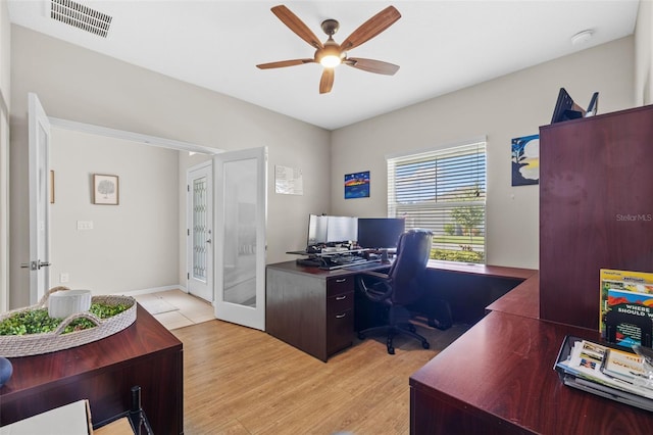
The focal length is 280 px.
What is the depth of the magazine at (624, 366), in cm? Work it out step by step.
Edges: (603, 362), (652, 373)
Real size: about 14.2 cm
Size in pixels = sqrt((652 - 603)^2 + (373 - 362)^2) = 50 px
Distance from the camera = focal length * real size / size in pixels = 280 * 14.2 / 50 = 79.5 cm
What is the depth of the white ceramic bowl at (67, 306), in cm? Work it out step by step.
Edges: (47, 306), (91, 301)
Real size: about 17.0 cm
Size in pixels = sqrt((91 - 47)^2 + (306 - 301)^2) = 44 px
Distance from the camera = focal length * real size / size in pixels = 280 * 17.0 / 44 = 108.2 cm
